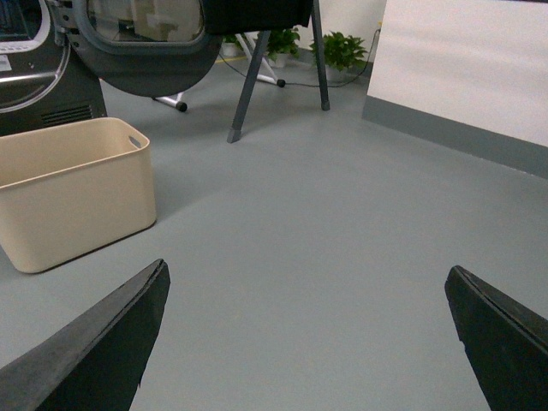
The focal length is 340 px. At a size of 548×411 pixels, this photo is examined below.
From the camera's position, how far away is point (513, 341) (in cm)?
7.5

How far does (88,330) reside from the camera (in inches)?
2.70

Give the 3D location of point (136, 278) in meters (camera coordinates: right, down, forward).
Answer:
(-0.034, 0.017, 0.085)

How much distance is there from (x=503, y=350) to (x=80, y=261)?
907 millimetres

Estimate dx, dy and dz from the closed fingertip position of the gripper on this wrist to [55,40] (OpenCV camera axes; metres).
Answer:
(-0.656, -0.520, 0.899)

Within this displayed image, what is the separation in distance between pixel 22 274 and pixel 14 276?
1.6cm

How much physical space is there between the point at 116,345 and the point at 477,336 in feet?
0.284

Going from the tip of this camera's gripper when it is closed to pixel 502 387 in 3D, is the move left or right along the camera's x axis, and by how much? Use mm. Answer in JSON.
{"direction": "right", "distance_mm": 43}

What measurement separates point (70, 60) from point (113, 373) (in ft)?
4.036

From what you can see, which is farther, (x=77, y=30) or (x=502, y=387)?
(x=77, y=30)

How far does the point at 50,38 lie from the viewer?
0.995 metres

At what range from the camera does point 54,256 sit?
30.88 inches

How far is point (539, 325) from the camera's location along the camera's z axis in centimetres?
7.3

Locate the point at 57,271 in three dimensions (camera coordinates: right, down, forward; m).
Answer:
(-0.500, 0.142, 0.784)

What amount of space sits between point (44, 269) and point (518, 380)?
92.6cm

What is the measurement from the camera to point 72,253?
810mm

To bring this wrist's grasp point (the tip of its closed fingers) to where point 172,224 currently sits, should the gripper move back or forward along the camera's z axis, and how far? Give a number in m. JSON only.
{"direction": "forward", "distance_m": 0.867}

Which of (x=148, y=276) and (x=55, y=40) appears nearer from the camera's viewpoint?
(x=148, y=276)

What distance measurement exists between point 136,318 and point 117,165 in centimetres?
80.2

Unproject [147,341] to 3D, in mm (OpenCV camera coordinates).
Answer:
(-32, 34, 87)

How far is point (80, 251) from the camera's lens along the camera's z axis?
0.821 metres

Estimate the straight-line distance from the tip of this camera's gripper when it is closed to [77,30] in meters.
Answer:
1.193

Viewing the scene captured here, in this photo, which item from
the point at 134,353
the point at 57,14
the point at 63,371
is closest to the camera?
the point at 63,371

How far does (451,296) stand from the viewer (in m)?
0.097

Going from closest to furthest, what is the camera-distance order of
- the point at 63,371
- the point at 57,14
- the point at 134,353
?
the point at 63,371 → the point at 134,353 → the point at 57,14

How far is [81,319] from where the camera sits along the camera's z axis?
7.1cm
